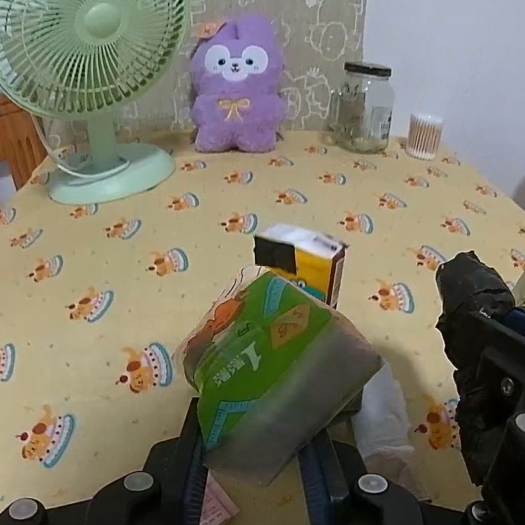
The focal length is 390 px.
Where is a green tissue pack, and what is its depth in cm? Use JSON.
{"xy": [272, 363], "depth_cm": 9.8}
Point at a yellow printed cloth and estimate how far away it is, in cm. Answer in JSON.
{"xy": [40, 382], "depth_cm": 22.2}
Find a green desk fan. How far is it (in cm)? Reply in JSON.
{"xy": [85, 22], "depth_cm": 24.6}
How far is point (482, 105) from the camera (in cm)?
58.2
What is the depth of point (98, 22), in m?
0.25
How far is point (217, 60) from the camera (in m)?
0.46
